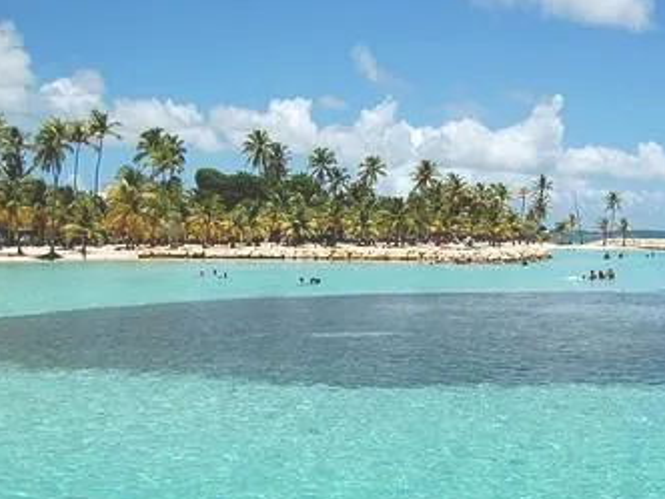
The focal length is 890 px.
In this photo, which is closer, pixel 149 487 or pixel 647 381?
pixel 149 487

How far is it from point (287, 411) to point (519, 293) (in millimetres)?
46148

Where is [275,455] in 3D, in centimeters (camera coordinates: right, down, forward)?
(-122, 444, 1904)

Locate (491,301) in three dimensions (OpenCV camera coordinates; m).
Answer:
(10.82, 3.54, 59.36)

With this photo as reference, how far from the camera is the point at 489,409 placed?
23.4m

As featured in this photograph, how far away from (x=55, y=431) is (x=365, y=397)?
8460 mm

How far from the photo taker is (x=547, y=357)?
108ft

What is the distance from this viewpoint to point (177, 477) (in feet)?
57.2

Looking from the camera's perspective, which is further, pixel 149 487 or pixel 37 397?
pixel 37 397

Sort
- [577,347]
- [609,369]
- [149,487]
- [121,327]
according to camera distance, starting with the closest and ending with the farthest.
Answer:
[149,487]
[609,369]
[577,347]
[121,327]

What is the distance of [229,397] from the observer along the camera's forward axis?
1004 inches

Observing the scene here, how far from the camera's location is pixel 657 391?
2578 cm

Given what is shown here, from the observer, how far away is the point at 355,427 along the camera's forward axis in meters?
21.6

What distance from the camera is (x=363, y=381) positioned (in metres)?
28.0

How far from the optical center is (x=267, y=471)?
17816 mm

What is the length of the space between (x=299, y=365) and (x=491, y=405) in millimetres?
9349

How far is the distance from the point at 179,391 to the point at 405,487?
11473 millimetres

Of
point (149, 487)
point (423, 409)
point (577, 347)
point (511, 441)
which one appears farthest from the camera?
point (577, 347)

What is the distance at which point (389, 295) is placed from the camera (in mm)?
63151

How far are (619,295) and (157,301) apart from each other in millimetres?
34140

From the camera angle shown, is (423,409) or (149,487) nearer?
(149,487)

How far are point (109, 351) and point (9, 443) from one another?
14630 mm

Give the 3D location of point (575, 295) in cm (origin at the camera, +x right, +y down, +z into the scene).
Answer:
(1837, 347, 6547)
